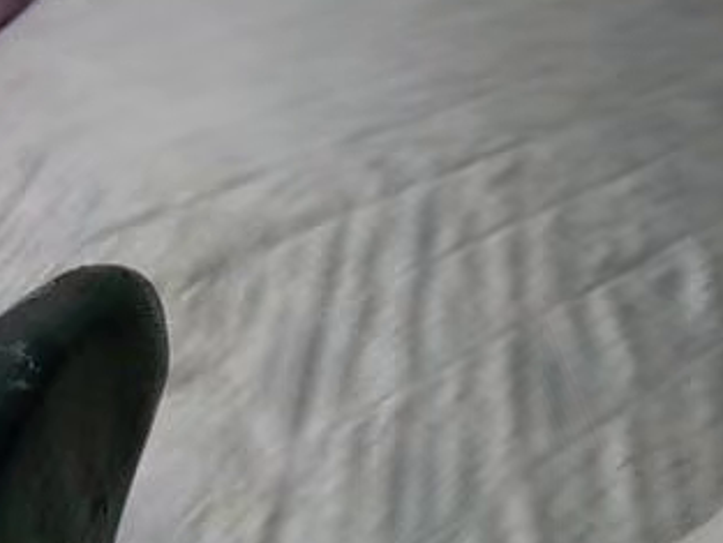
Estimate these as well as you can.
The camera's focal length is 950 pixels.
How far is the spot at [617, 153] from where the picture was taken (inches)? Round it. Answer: It's about 32 in away.
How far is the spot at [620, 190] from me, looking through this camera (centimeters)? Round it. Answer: I'd say 77 cm.
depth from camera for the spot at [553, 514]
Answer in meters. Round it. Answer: About 0.51 m.
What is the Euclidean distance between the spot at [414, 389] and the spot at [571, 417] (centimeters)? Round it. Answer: I'd say 10 cm.
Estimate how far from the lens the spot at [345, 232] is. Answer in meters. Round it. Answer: The depth is 0.73 m.
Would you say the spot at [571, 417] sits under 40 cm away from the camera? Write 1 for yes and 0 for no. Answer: 0
